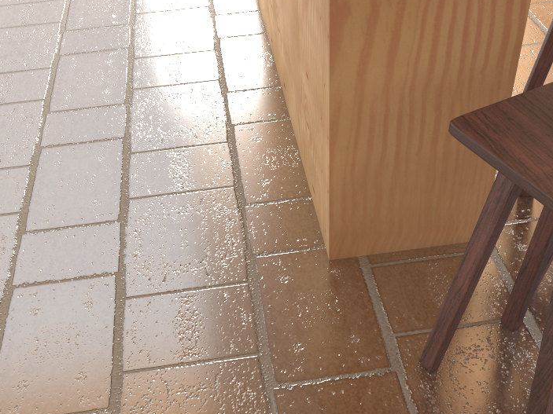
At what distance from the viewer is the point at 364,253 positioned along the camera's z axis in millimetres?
2371

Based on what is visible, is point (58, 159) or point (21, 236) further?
point (58, 159)

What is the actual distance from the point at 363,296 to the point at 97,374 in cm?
85

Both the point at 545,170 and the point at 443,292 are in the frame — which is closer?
the point at 545,170

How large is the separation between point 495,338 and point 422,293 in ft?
0.88

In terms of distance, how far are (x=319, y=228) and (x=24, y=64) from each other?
6.36 ft

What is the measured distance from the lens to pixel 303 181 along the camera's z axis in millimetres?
2701

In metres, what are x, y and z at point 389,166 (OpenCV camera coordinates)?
(0.35, -0.12, 2.14)

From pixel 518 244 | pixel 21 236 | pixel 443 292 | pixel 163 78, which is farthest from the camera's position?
pixel 163 78

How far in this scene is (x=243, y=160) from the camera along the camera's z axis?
2.83 meters

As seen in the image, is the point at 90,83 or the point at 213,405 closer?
the point at 213,405

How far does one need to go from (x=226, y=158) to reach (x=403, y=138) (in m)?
0.96

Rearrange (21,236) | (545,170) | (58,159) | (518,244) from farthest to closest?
(58,159)
(21,236)
(518,244)
(545,170)

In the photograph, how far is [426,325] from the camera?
2.13 m

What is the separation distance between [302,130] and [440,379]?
3.62ft

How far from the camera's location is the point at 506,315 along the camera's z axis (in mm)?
2083

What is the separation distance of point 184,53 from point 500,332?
2.17 metres

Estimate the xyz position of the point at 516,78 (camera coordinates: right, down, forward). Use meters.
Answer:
(1.09, -0.59, 3.20)

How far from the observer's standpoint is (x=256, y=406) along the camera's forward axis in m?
1.94

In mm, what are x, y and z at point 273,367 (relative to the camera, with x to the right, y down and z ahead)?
(-9, 473, 2042)

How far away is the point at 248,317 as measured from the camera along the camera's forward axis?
219 cm

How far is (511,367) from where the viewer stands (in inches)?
78.7

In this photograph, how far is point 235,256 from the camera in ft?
7.89
